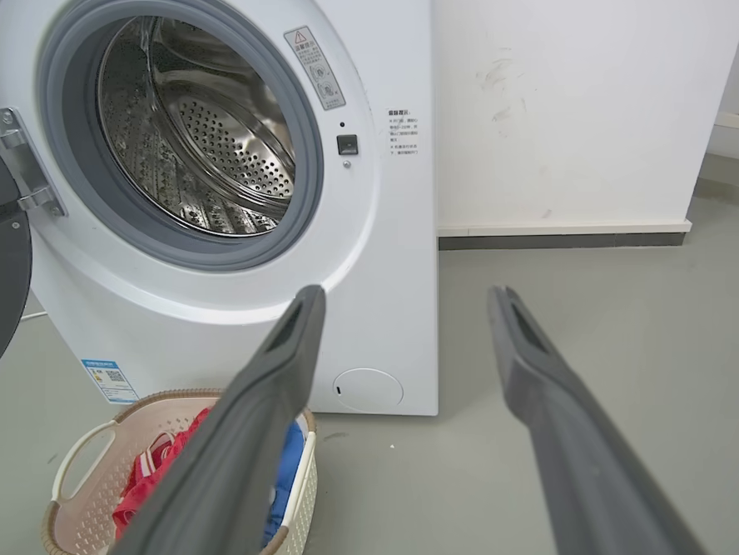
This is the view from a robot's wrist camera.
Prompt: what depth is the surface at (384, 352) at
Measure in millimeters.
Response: 622

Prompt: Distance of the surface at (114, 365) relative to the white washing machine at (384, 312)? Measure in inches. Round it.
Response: 19

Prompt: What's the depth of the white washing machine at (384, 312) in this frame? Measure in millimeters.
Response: 575

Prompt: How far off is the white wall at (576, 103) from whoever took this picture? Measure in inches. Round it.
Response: 36

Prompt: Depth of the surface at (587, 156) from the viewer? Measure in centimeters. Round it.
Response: 99

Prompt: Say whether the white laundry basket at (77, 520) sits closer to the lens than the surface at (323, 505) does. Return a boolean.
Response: true

